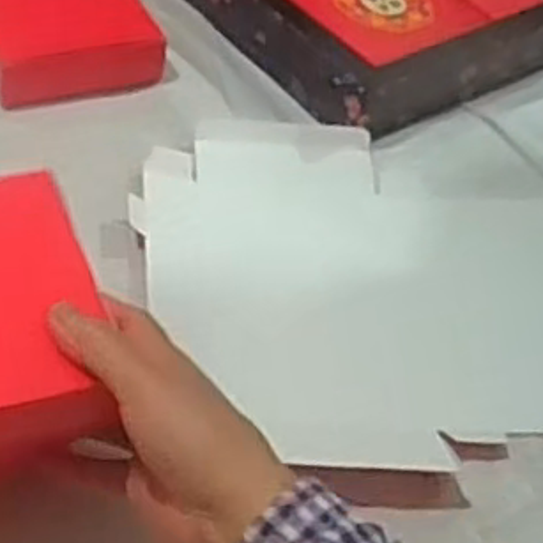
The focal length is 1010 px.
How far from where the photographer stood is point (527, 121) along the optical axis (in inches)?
31.08

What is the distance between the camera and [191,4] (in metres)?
0.814

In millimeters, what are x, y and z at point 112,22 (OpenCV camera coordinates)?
(-116, -183, 727)

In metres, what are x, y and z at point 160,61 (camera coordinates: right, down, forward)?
(-0.082, -0.155, 0.737)

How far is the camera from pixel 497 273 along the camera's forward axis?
0.692 meters

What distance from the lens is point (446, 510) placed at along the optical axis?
22.49 inches

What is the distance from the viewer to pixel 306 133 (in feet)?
2.401

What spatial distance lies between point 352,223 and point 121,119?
175 mm

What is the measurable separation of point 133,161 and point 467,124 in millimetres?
258

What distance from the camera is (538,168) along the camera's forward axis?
0.748 metres

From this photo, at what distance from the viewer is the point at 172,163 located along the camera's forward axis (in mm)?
686

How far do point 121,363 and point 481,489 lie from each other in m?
0.254

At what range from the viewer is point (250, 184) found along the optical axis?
0.700 metres

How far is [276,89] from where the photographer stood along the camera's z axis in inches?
29.88

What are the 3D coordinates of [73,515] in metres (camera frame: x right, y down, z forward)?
(-0.101, 0.125, 0.515)

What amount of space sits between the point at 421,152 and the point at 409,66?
0.204ft
